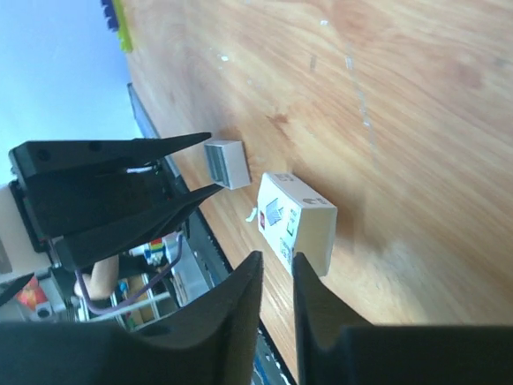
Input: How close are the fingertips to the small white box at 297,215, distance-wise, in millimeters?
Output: 19
